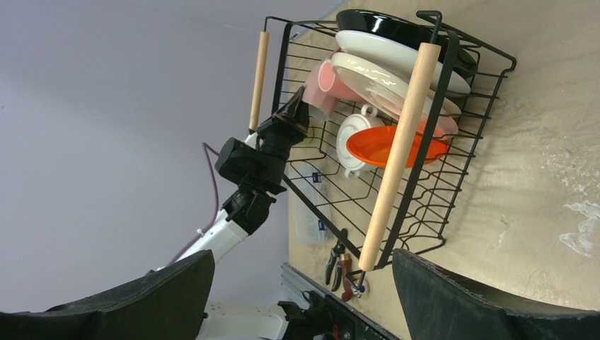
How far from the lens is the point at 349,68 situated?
391 mm

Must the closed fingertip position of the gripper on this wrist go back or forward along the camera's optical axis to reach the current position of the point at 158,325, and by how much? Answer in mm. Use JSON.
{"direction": "back", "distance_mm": 59}

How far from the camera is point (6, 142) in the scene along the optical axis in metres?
0.696

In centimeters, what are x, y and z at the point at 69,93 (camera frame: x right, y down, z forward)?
(-57.6, -19.8, 74.2)

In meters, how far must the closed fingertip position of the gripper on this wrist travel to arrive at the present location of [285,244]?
0.910

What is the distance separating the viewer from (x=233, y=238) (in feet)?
1.815

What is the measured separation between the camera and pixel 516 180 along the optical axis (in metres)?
0.390

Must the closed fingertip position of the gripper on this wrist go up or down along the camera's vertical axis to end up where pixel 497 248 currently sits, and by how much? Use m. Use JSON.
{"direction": "down", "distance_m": 0.065}

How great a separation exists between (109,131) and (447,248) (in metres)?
0.821

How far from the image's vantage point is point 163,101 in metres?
0.836

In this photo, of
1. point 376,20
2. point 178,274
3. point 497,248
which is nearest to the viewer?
point 178,274

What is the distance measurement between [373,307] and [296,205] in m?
0.337

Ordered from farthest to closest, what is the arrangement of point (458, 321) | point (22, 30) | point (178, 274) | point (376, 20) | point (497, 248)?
point (22, 30) → point (497, 248) → point (376, 20) → point (178, 274) → point (458, 321)

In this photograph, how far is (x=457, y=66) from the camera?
1.111 feet

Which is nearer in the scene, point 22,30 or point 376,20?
point 376,20

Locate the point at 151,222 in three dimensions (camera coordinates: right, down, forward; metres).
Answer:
(-0.425, 0.132, 0.841)

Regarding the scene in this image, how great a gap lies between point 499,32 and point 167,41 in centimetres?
78.3

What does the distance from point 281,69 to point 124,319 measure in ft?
2.156

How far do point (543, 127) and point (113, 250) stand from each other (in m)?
0.943

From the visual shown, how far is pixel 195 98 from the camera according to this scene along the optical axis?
0.873 metres

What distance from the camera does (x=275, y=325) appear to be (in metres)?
0.671

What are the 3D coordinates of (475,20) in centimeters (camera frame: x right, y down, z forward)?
(24.3, -21.9, 43.5)

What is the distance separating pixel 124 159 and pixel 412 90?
0.775 m

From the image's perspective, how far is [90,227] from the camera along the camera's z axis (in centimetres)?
77.8

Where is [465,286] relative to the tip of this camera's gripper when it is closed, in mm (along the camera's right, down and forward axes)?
(48, -4, -59)

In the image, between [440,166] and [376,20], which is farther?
[440,166]

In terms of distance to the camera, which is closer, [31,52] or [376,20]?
[376,20]
